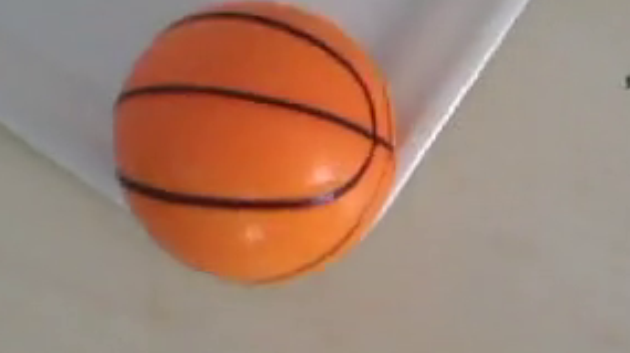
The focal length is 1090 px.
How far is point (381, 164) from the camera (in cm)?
22.5
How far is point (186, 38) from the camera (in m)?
0.218
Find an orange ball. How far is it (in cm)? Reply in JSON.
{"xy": [257, 129], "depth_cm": 20.8}
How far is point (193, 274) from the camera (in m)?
0.266
